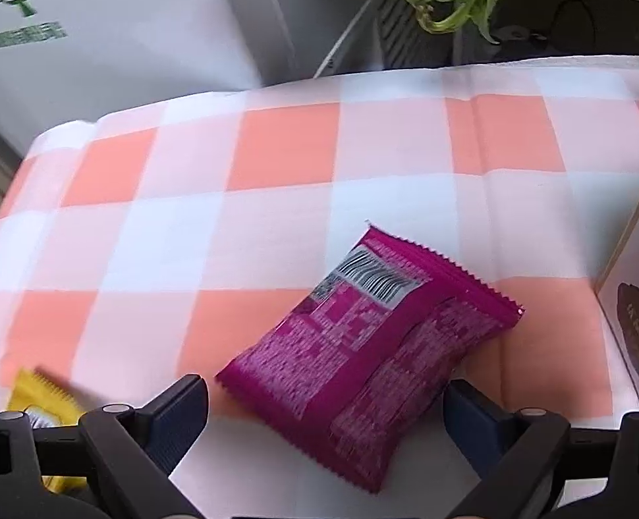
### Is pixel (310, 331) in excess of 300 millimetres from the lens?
no

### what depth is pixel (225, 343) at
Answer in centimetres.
19.0

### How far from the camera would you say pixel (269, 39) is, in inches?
10.5

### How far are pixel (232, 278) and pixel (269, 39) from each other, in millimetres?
149

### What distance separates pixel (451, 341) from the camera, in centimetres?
15.7

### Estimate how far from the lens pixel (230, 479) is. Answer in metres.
0.160

